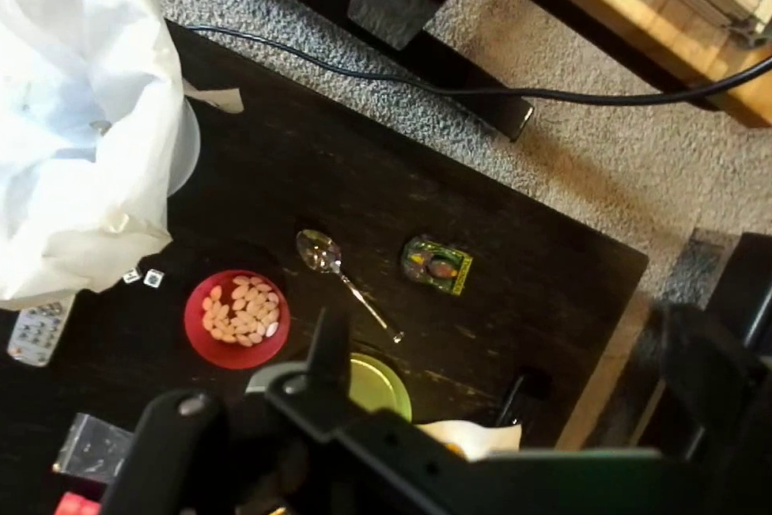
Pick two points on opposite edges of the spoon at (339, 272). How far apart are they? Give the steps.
True size ≈ 18.9 cm
Edges: (299, 232), (402, 335)
Size in pixels = √((402 − 299)² + (335 − 232)²) = 146 px
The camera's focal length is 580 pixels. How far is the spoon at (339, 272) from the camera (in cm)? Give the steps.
Depth = focal length × true size / size in pixels = 580 × 18.9 / 146 = 75.1 cm
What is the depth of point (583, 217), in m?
1.215
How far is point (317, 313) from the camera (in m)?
0.744
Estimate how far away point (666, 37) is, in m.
0.448
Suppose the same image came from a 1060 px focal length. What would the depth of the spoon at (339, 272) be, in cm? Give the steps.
Depth = focal length × true size / size in pixels = 1060 × 18.9 / 146 = 137.2 cm
